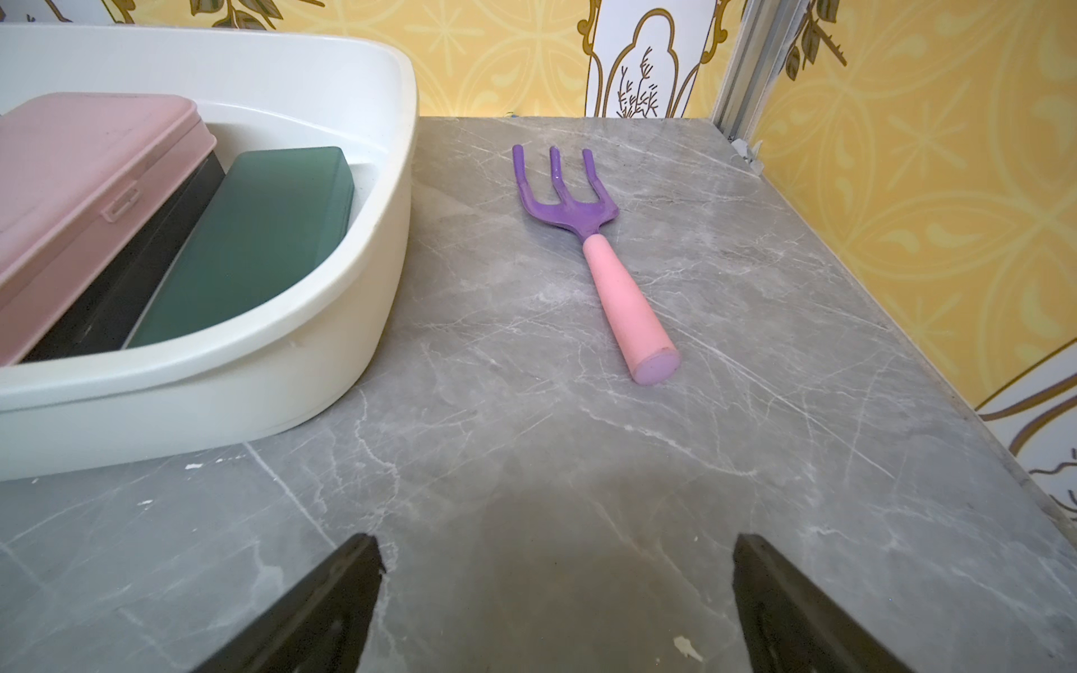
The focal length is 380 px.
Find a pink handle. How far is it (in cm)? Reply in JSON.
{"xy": [648, 351], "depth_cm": 19.1}
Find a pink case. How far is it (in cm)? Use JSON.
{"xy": [99, 155], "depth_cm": 19.7}
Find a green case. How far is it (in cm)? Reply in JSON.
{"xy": [271, 227], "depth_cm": 21.7}
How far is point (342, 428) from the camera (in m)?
0.179
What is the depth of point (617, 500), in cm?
16.9
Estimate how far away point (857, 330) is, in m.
0.243
